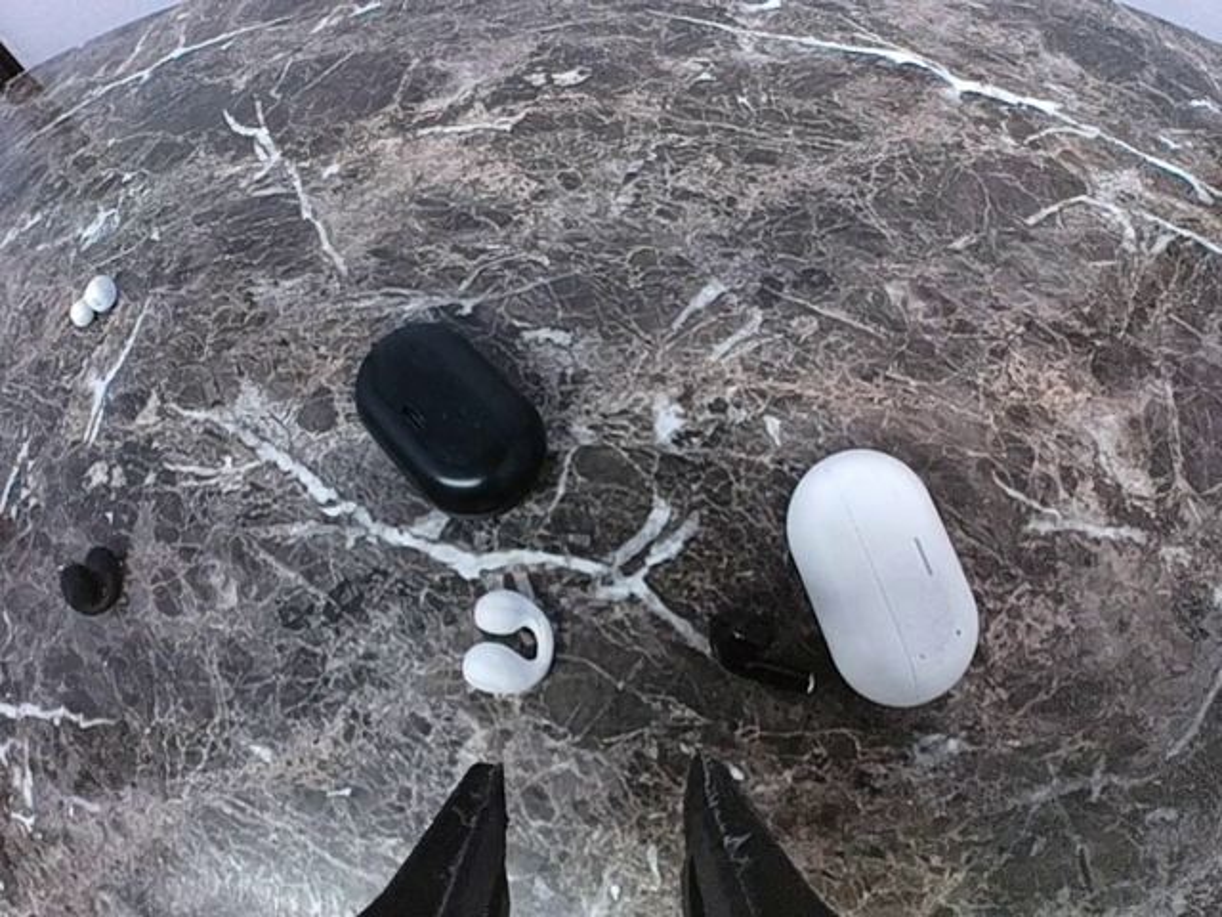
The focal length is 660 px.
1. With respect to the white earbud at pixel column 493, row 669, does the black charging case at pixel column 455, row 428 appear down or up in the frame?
Up
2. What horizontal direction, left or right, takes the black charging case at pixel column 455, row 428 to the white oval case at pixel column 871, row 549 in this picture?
Right
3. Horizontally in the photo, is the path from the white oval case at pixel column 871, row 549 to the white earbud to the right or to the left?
Left
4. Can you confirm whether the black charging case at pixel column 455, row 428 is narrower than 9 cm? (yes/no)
Yes
